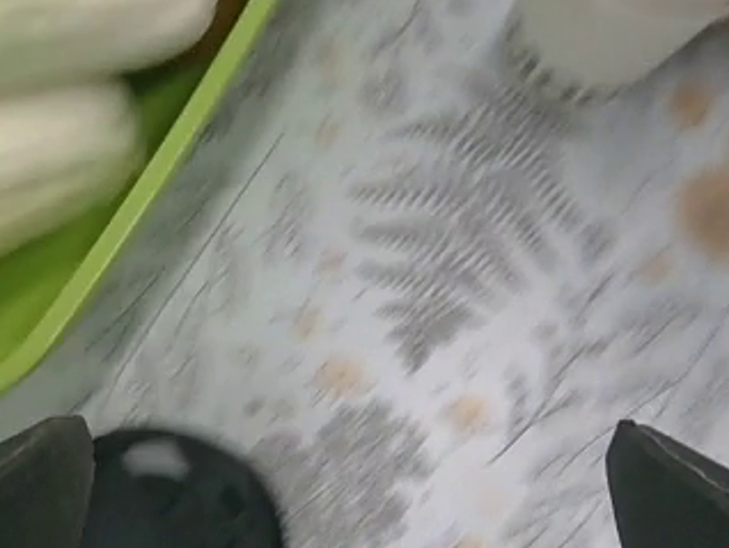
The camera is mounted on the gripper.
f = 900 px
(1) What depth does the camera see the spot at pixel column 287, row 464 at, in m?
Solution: 0.384 metres.
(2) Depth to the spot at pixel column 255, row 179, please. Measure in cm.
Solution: 41.4 centimetres.
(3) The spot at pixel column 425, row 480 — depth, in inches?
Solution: 15.1 inches.
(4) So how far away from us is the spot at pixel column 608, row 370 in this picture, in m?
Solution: 0.399 metres.
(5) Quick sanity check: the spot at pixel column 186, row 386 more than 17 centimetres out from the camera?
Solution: Yes.
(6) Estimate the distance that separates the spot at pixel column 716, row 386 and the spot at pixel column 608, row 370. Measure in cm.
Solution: 4.9 centimetres.
